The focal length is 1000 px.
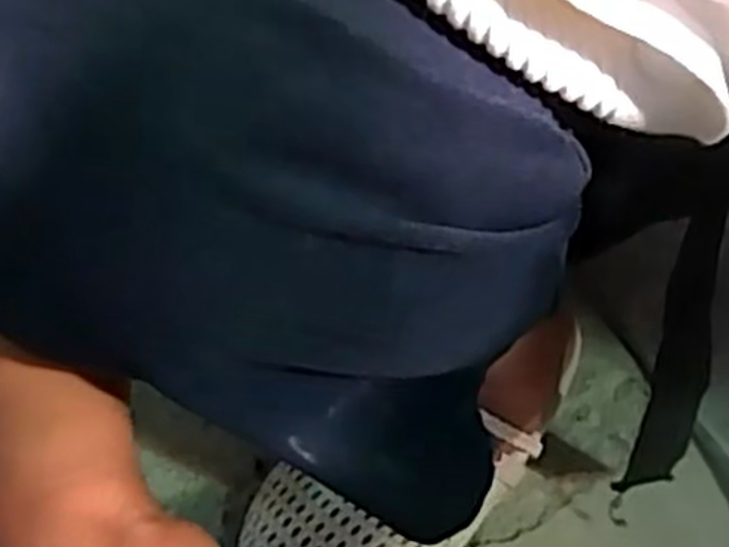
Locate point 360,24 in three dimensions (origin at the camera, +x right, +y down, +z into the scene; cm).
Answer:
(-0.1, -4.2, 17.0)

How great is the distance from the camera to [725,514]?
0.530m

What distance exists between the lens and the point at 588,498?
0.538 m

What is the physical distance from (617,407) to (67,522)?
390 mm

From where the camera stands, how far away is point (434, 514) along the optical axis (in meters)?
0.329

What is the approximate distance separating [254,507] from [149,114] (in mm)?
382

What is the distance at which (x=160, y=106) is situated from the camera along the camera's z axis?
163mm

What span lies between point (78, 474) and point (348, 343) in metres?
0.099

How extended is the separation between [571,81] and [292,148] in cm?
6.3

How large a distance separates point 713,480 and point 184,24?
0.466 meters

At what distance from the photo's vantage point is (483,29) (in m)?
0.186

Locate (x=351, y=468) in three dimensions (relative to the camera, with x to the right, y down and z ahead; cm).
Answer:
(-0.4, 5.7, 28.9)

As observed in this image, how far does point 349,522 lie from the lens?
48.9cm

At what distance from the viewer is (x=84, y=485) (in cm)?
27.0

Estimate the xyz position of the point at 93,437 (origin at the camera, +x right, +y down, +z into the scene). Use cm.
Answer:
(-7.8, 4.7, 28.1)

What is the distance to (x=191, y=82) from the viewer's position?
16.3cm

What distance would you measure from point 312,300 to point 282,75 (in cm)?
5.2

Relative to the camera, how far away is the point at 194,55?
163mm
